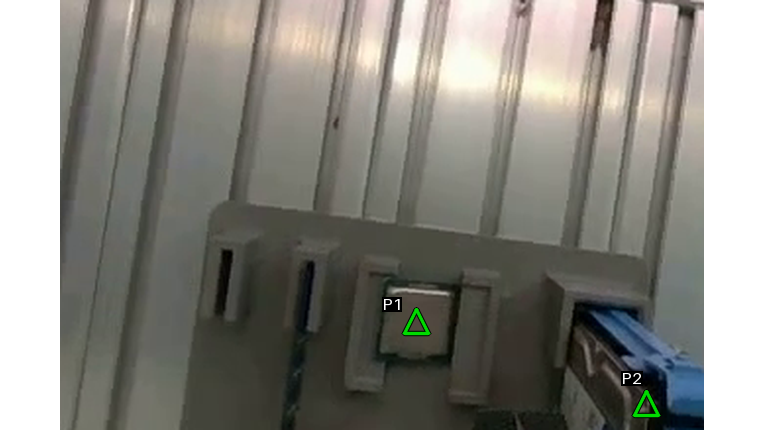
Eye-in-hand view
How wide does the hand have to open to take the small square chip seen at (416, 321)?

The real-world width of the small square chip seen at (416, 321) is close to 0.030 meters.

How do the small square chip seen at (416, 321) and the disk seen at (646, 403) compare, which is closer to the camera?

Of the small square chip seen at (416, 321) and the disk seen at (646, 403), nearest the camera position is the disk.

